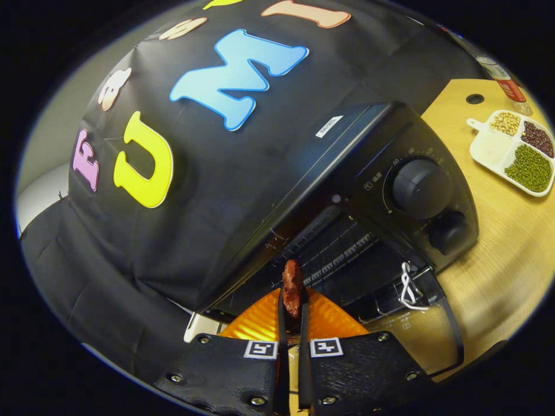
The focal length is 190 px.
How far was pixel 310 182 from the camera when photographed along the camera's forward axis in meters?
0.089

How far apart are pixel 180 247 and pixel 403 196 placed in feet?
2.287

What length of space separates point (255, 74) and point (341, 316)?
518 millimetres

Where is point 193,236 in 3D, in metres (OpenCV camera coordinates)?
(-0.291, 0.109, 0.586)

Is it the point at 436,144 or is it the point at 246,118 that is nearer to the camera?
the point at 436,144

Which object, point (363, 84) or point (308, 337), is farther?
point (363, 84)

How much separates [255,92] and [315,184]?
418mm

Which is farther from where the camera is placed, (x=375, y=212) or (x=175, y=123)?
(x=175, y=123)

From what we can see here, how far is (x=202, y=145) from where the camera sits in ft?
1.433

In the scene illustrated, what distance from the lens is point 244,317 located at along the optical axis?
87 millimetres

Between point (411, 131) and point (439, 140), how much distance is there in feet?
0.076

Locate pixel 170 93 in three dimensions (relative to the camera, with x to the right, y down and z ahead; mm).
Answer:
(-324, -385, 378)

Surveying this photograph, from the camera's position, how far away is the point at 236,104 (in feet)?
1.248

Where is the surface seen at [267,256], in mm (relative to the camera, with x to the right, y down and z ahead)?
(-7, 36, 117)

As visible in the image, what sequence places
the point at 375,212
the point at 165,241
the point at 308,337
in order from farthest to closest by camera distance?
1. the point at 165,241
2. the point at 375,212
3. the point at 308,337

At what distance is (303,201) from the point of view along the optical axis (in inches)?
3.57

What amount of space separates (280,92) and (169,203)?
0.486m

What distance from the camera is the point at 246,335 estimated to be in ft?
0.228

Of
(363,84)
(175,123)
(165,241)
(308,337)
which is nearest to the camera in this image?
(308,337)

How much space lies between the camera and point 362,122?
7.7 centimetres

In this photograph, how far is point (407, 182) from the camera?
0.245 feet

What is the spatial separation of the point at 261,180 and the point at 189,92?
1.183 feet

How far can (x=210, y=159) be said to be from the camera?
1.477 feet
